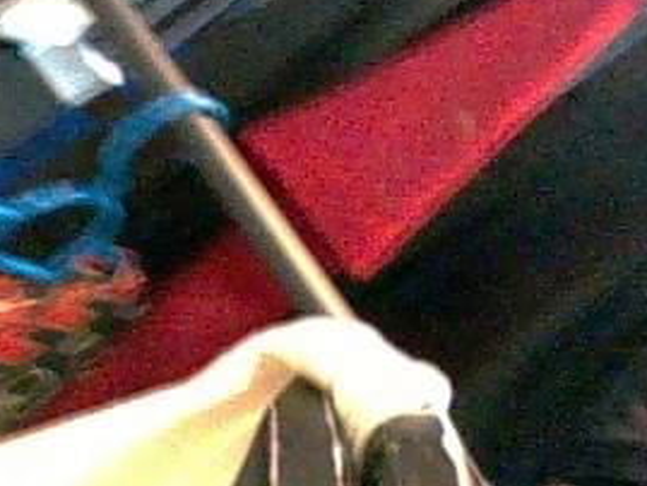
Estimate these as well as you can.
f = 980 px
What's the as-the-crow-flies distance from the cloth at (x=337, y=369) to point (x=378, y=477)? 0.5 inches
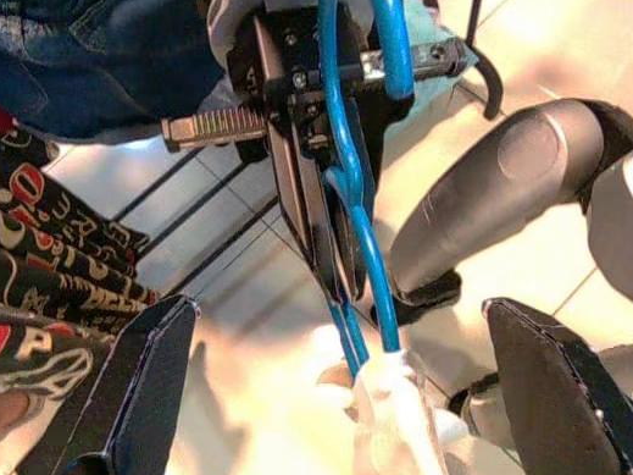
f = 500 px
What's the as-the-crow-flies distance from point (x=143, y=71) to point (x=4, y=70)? 4.9 inches
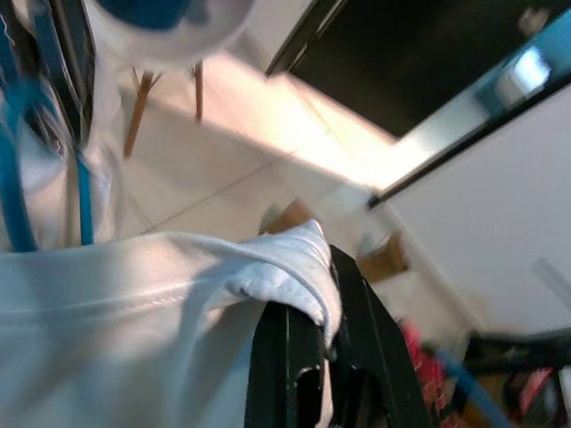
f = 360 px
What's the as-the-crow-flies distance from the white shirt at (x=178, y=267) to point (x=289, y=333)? 1.3 inches
